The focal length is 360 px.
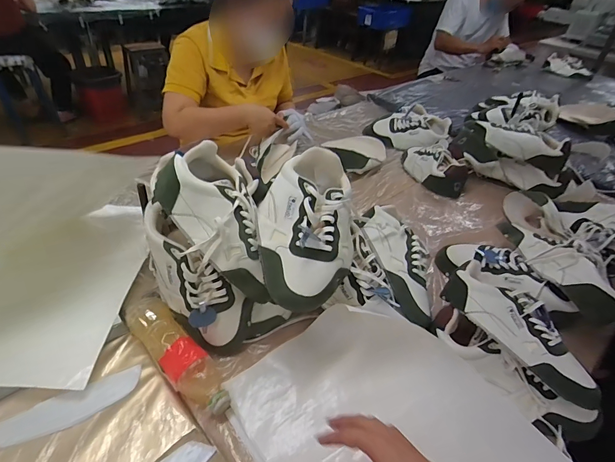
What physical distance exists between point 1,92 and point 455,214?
2470mm

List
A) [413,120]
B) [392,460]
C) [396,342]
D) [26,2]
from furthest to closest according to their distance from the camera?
[26,2] → [413,120] → [396,342] → [392,460]

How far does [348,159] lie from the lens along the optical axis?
1016 mm

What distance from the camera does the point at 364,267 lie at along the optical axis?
1.869ft

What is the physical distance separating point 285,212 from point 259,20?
26.00 inches

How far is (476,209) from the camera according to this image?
3.024 ft

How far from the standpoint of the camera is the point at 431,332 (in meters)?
0.564

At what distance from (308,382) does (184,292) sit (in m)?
0.227

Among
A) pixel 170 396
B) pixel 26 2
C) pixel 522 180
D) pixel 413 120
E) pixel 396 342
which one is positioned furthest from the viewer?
pixel 26 2

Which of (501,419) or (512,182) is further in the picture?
(512,182)

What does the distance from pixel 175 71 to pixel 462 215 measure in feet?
2.766

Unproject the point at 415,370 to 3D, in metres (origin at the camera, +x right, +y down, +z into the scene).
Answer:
(0.164, 0.211, 0.550)

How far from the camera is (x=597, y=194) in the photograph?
1.023m

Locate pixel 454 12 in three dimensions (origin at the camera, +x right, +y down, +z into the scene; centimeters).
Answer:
(83.7, -124.5, 206.3)

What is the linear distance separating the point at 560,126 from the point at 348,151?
1021mm

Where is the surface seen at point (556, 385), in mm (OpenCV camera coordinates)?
(342, 213, 498)

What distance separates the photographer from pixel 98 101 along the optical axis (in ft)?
8.121

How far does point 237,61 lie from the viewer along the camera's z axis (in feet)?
3.323

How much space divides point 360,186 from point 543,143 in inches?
18.59

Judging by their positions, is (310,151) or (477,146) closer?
(310,151)

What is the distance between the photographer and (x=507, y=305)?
552mm

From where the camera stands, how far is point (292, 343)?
571mm

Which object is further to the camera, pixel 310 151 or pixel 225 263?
pixel 310 151
